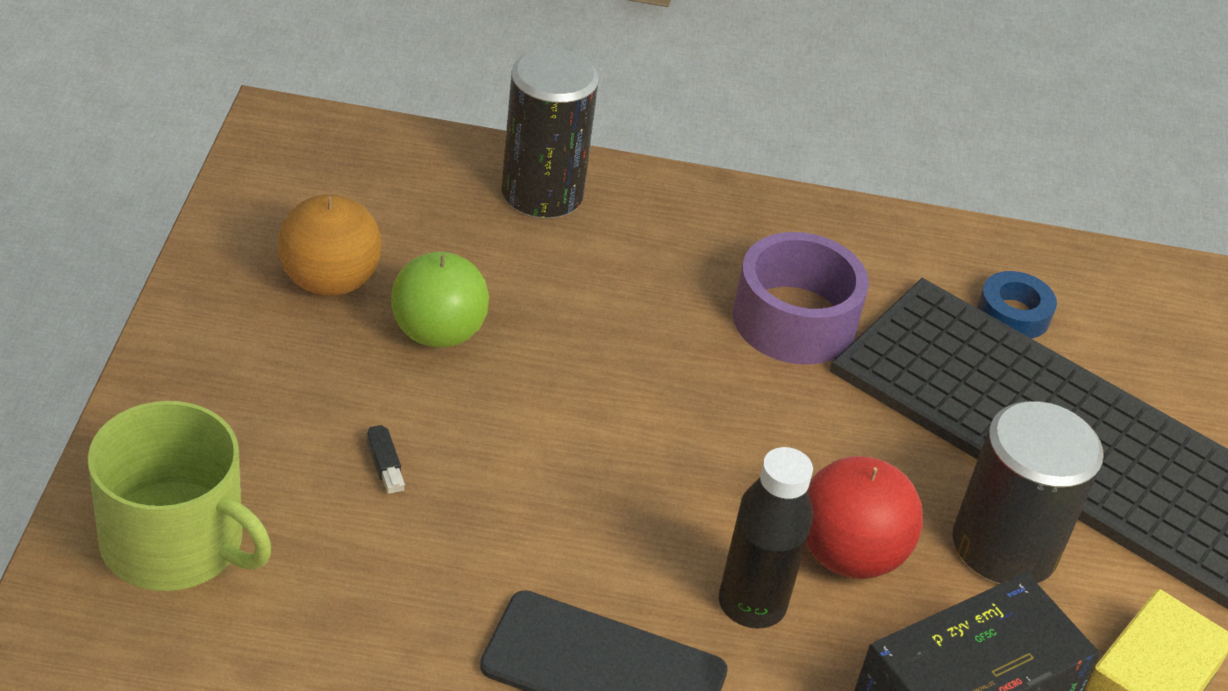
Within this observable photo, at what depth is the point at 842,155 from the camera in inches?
109.48

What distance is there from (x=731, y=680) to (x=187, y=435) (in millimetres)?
381

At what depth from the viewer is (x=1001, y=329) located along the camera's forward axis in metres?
1.40

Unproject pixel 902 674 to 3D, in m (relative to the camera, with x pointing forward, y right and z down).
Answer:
(1.085, 0.169, 0.193)

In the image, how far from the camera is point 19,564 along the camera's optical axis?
1.16 m

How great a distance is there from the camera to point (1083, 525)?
128.8 centimetres

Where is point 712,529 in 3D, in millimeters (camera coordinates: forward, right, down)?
(1248, 67, 124)

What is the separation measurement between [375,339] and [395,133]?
24.3cm

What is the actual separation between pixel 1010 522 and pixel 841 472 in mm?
113

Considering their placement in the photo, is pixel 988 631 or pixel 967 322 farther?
pixel 967 322

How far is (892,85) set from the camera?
292.6 centimetres

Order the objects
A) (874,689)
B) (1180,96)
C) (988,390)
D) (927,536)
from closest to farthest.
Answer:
(874,689)
(927,536)
(988,390)
(1180,96)

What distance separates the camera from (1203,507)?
50.94 inches

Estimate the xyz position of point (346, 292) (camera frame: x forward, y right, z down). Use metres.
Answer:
(1.354, -0.195, -0.039)

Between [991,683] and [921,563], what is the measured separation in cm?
16.8

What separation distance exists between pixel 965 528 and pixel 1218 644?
175mm

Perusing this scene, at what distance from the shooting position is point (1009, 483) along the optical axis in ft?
3.87

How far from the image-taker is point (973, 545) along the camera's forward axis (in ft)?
4.04

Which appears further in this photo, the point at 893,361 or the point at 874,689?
the point at 893,361

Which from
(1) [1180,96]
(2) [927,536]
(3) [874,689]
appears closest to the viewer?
(3) [874,689]

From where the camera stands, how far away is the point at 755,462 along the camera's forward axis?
4.254 feet

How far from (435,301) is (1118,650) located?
513 millimetres
